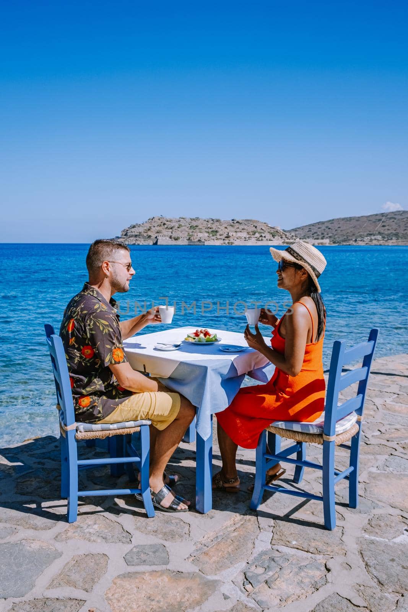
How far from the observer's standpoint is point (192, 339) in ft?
11.4

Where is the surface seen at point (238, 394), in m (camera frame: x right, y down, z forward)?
(0.22, 0.57, 3.05)

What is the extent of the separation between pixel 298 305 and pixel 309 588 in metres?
1.43

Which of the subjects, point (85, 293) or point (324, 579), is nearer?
point (324, 579)

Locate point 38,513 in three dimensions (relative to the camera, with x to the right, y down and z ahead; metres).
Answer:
(-1.01, 1.27, 2.89)

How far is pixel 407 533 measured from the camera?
8.84ft

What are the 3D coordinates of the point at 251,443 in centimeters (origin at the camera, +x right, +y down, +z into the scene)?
(30, 85, 293)

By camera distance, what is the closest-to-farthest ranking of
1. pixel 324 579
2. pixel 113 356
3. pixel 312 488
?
pixel 324 579
pixel 113 356
pixel 312 488

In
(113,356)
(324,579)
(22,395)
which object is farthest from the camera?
(22,395)

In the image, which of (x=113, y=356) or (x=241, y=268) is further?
(x=241, y=268)

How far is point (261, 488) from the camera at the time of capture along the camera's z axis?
2922 millimetres

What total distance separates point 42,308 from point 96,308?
1650 cm

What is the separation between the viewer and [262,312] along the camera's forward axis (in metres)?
3.19

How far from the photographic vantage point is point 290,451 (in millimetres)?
3230

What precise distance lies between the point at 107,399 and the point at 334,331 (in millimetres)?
9914

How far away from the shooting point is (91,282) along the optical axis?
117 inches

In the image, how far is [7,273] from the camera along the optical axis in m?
39.9

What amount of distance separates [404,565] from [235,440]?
3.66ft

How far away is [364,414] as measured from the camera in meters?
4.68

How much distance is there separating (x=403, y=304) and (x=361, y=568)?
17.6 meters

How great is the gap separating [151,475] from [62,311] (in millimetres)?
15969

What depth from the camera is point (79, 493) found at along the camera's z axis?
9.11 ft

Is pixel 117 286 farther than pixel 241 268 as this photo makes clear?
No
